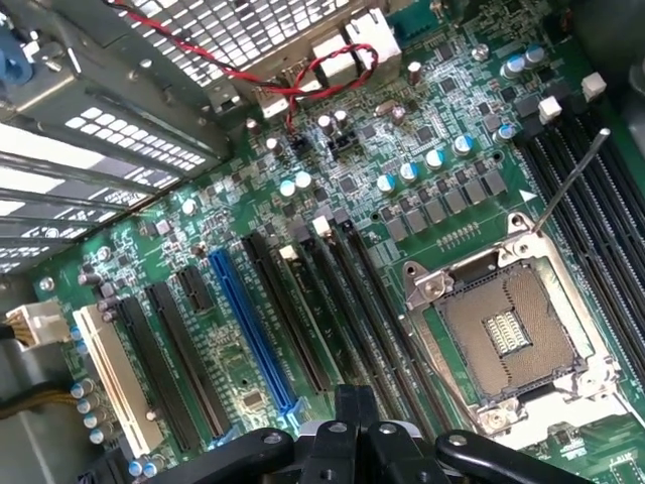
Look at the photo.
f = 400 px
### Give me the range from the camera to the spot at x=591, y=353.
19.0 centimetres

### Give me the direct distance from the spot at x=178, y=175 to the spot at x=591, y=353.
22.4 centimetres

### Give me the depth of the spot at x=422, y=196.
20.1 centimetres

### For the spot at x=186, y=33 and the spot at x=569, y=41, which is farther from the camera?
the spot at x=569, y=41

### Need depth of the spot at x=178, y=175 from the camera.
20.8 centimetres

